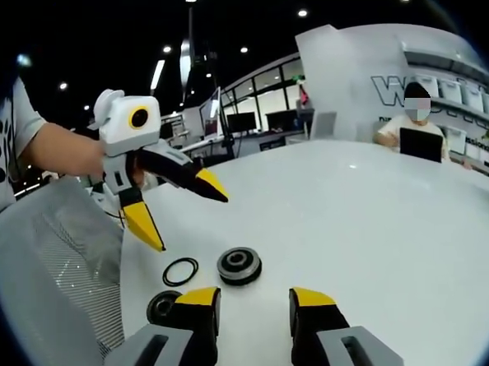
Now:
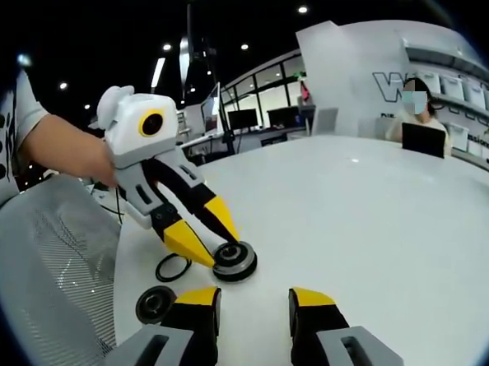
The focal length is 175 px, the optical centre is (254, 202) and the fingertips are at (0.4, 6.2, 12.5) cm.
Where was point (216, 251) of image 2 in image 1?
[223, 256]
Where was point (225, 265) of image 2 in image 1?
[231, 270]
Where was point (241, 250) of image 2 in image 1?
[247, 256]
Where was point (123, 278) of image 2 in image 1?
[130, 281]
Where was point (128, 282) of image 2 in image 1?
[134, 286]
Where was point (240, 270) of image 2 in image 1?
[246, 275]
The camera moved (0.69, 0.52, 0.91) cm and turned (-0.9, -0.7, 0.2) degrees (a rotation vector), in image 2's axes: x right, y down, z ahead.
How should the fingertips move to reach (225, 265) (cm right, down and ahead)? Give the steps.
In image 1: (231, 270)
Lens distortion: small
Without the rotation = (231, 270) rotated by (0.9, 0.7, -0.2) degrees = (234, 267)
Shift in x = 234 - 225 = 9 px, too small to triangulate
Estimated depth: about 14.2 cm
Right of the camera: about -2.6 cm
Down from the camera: about 5.4 cm
Offset = (right, down, depth) - fingertips = (-2.6, 5.4, 14.2) - (0.4, 6.2, 12.5) = (-3.0, -0.8, 1.7) cm
Between the fingers? no
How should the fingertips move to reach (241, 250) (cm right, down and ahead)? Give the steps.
In image 1: (247, 256)
Lens distortion: small
Without the rotation = (247, 256) rotated by (0.9, 0.7, -0.2) degrees = (249, 253)
Shift in x = 249 - 241 = 8 px, too small to triangulate
Estimated depth: about 15.3 cm
Right of the camera = (x - centre x) * depth / focal length = (241 - 254) * 15.3 / 175 = -1.1 cm
Down from the camera = (y - centre y) * depth / focal length = (250 - 202) * 15.3 / 175 = 4.2 cm
Offset = (right, down, depth) - fingertips = (-1.1, 4.2, 15.3) - (0.4, 6.2, 12.5) = (-1.5, -2.0, 2.8) cm
Between the fingers? no
